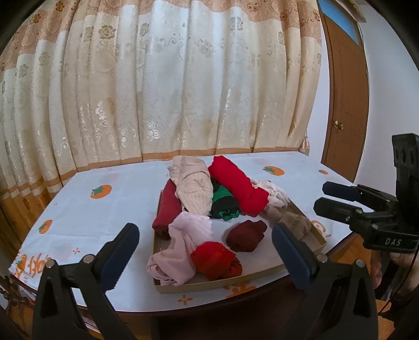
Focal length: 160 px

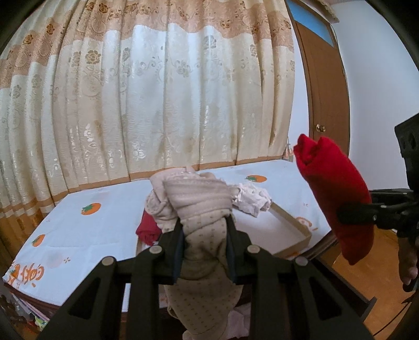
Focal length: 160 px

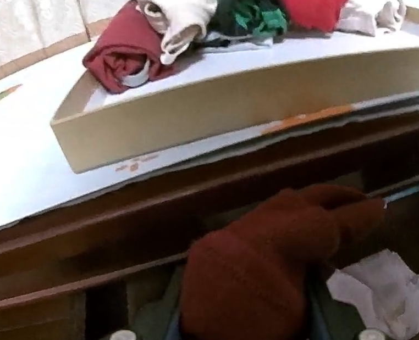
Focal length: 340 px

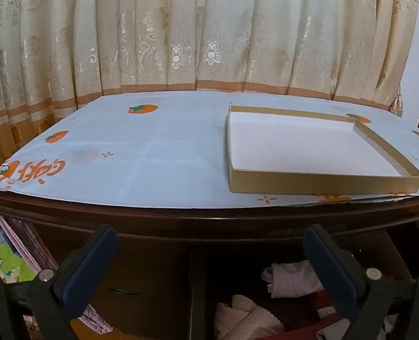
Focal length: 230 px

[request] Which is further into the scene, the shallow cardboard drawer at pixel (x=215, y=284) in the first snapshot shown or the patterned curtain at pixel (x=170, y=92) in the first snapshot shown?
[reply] patterned curtain
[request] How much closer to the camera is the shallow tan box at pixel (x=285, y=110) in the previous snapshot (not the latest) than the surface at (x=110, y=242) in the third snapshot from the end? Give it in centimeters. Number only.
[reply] 12.6
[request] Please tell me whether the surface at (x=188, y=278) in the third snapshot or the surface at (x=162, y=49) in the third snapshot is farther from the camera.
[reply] surface at (x=162, y=49) in the third snapshot
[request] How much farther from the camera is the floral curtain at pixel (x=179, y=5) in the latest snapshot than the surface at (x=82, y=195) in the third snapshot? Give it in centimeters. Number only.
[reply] 39.7
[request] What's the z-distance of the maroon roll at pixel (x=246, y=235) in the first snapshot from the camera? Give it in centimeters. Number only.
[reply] 24.5
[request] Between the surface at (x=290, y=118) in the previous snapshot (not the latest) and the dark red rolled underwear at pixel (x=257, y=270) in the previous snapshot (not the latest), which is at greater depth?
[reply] surface at (x=290, y=118) in the previous snapshot (not the latest)
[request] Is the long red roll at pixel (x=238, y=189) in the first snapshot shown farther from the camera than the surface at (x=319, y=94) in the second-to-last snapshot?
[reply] Yes.
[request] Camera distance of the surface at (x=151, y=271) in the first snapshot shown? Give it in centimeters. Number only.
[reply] 17.9
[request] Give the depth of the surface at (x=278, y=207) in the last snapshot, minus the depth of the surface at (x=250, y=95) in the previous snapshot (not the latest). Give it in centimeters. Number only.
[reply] 7.1
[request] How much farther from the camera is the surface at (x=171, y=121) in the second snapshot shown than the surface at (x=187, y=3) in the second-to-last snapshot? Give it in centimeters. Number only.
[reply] 36.9
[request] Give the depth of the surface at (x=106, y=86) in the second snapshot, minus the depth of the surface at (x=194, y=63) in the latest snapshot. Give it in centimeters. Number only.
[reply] -19.8
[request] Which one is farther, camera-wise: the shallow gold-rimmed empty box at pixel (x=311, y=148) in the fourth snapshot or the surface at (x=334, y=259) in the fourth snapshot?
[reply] shallow gold-rimmed empty box at pixel (x=311, y=148) in the fourth snapshot
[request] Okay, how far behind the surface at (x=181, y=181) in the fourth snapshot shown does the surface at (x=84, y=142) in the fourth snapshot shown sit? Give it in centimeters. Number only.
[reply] 9.6
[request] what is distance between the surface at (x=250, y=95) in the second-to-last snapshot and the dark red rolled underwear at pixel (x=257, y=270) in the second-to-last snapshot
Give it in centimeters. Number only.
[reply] 9.1
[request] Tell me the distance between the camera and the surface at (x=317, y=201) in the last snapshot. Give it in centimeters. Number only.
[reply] 22.2
